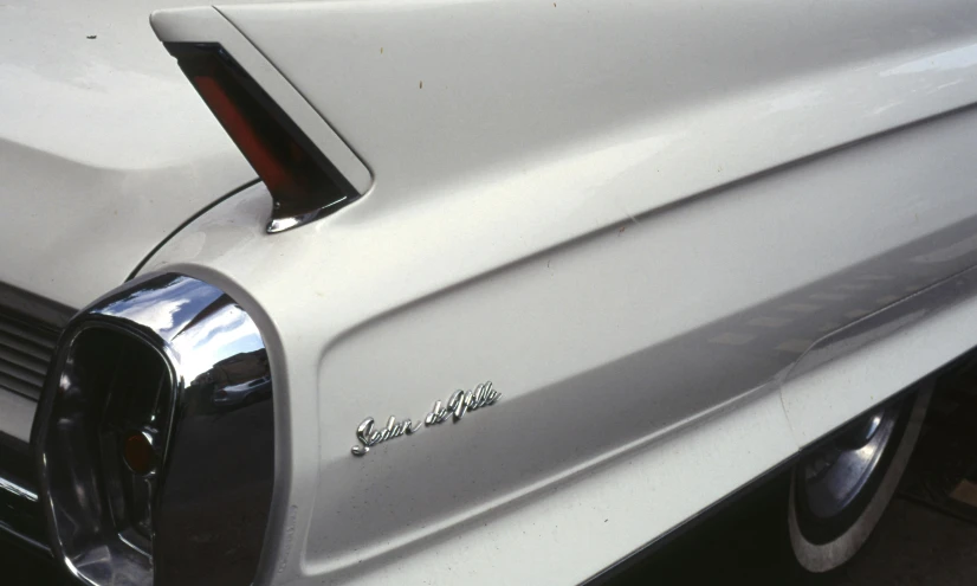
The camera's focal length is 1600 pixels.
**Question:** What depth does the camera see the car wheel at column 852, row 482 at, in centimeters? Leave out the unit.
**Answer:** 277.7

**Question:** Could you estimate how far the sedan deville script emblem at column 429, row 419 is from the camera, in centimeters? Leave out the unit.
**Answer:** 180.5

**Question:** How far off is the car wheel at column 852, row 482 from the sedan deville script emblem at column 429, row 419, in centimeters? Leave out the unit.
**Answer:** 120.9

